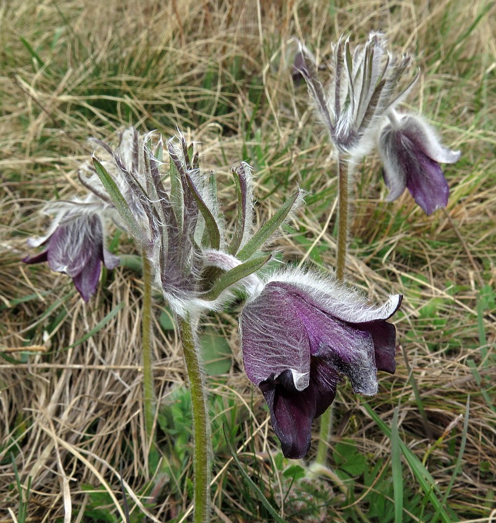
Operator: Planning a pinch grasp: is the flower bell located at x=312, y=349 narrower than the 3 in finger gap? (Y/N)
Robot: Y.
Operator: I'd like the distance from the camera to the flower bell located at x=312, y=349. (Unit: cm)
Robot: About 15.6 cm.
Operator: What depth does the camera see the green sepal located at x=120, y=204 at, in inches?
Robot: About 6.7 in.
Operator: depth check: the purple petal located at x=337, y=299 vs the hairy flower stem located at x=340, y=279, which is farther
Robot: The hairy flower stem.
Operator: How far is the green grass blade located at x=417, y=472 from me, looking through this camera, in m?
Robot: About 0.195 m.
